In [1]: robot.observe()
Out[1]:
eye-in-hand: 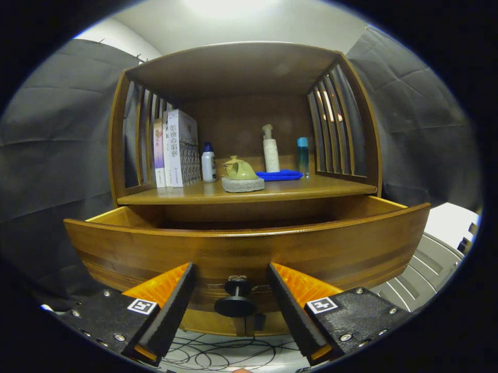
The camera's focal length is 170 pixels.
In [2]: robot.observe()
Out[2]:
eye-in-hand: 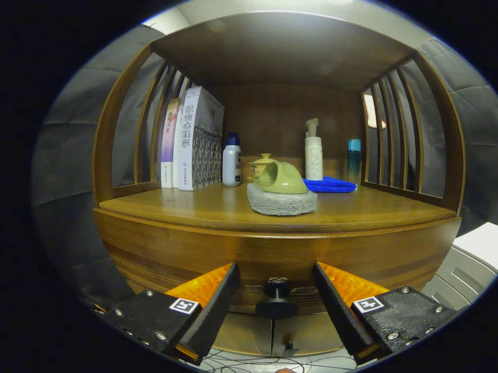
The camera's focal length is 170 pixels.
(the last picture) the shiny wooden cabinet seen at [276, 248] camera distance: 13.3 centimetres
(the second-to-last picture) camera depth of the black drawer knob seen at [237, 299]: 10.0 centimetres
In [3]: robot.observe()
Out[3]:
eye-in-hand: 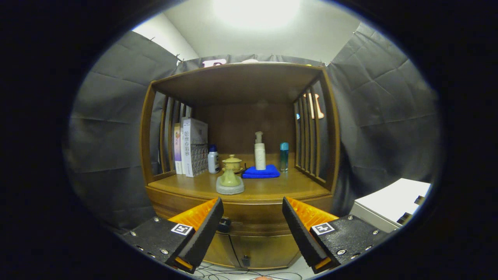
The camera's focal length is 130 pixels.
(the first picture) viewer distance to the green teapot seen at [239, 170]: 31.6 centimetres
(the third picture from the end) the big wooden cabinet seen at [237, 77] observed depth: 42.7 centimetres
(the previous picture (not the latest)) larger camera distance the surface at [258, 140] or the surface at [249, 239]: The surface at [258, 140]
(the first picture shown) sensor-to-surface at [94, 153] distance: 62.2 centimetres
